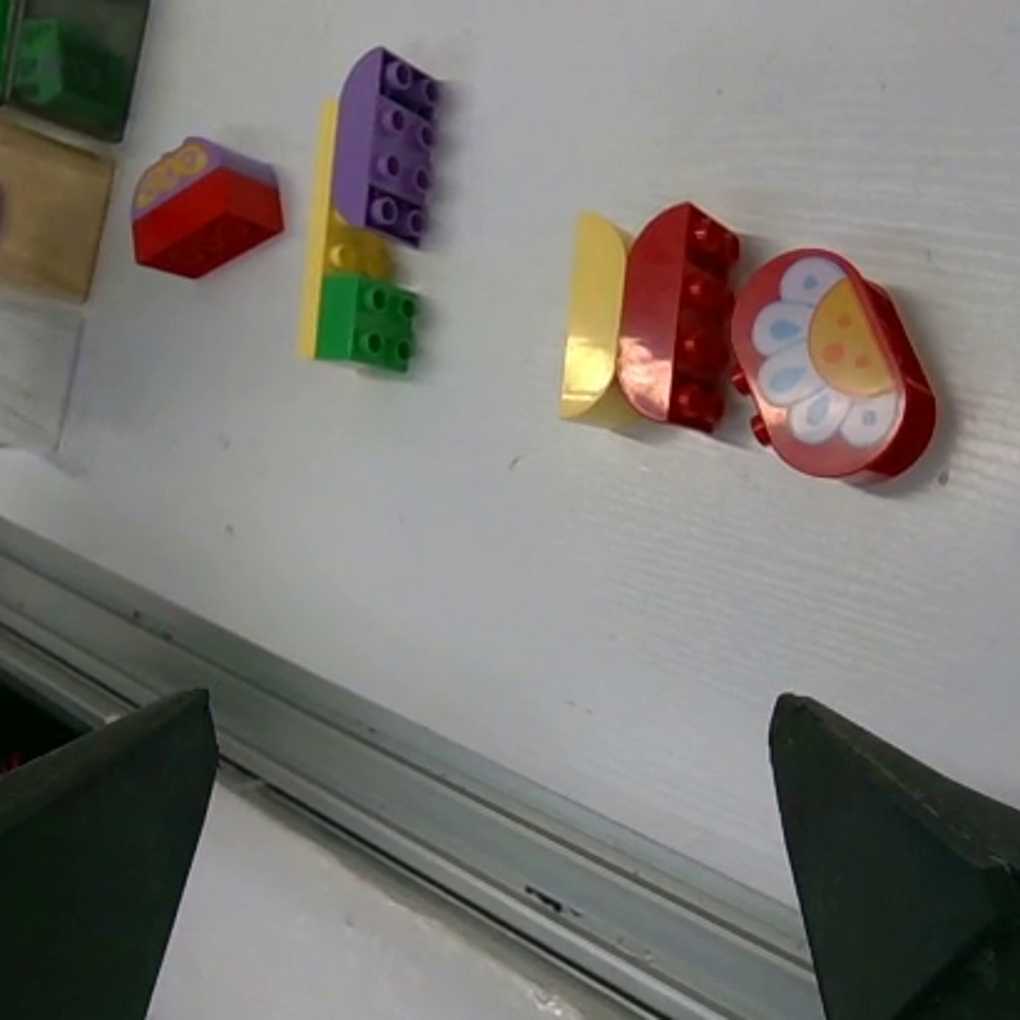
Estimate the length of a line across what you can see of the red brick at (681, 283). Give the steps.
Physical size: about 6.2 cm
Endpoints: (666, 422), (690, 202)
Size in the image = sqrt((690 - 666)^2 + (422 - 202)^2) = 221 px
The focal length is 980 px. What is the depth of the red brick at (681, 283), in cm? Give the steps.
Distance from the camera = focal length * physical size / size in the image = 980 * 6.2 / 221 = 27.5 cm
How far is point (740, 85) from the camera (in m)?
0.297
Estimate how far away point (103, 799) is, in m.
0.111
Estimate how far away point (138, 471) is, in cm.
48.6
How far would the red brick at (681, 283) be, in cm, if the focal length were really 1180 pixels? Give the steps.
Distance from the camera = focal length * physical size / size in the image = 1180 * 6.2 / 221 = 33.1 cm
